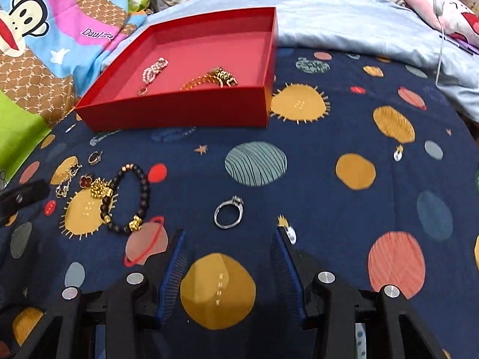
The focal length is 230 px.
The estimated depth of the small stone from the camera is 0.16 m.
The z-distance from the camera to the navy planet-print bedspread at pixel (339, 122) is 0.20 m.
